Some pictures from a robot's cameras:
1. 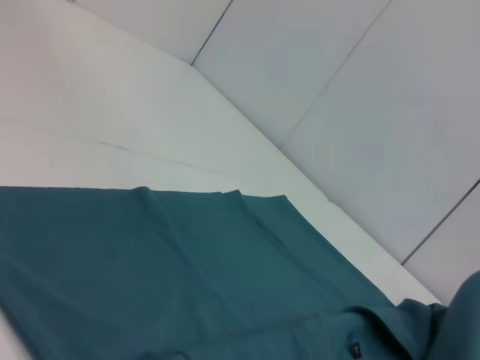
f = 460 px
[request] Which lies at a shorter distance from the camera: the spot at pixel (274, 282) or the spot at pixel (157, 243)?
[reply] the spot at pixel (157, 243)
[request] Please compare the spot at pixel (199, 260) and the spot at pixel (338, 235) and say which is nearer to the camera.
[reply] the spot at pixel (199, 260)
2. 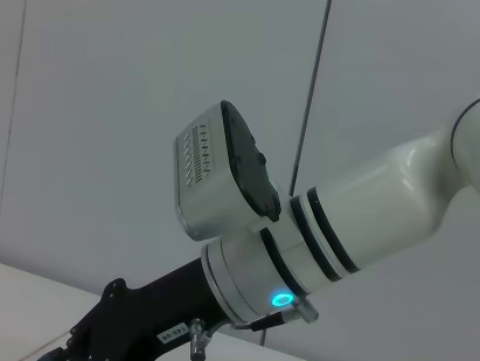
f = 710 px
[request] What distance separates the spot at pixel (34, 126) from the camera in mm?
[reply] 926 millimetres
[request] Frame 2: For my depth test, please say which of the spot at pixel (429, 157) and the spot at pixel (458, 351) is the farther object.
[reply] the spot at pixel (458, 351)
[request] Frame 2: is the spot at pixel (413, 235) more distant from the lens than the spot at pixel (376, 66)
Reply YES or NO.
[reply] NO
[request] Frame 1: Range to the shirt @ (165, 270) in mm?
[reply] 363 millimetres
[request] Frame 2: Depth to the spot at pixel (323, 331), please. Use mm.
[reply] 853 millimetres
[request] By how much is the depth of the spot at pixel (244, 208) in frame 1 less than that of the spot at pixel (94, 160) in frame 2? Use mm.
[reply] 317 millimetres
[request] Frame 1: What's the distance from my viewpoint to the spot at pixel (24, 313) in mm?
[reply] 243 millimetres
